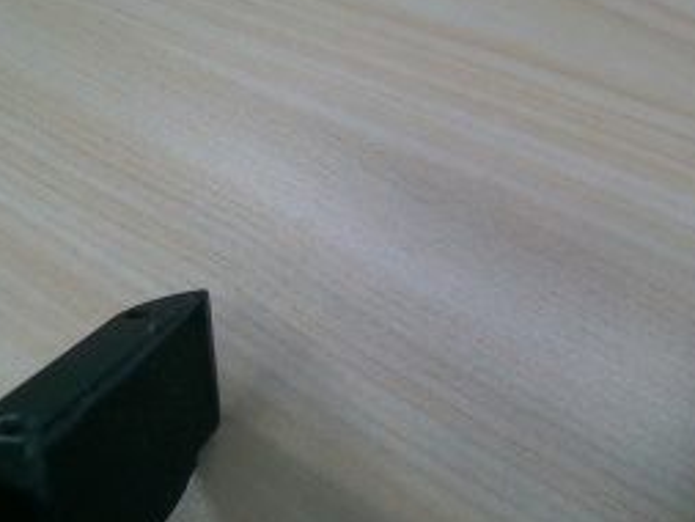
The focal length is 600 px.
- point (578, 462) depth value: 9.1 centimetres
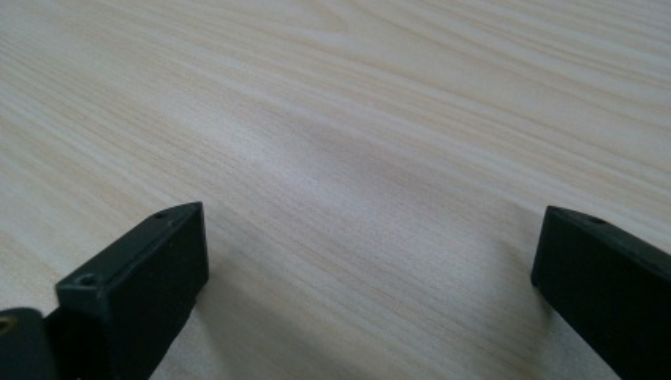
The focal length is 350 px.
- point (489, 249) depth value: 10.3 centimetres
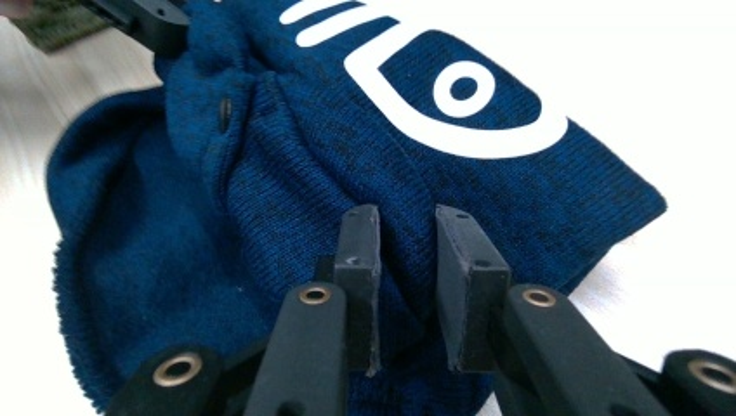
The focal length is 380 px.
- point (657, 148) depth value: 16.9 centimetres
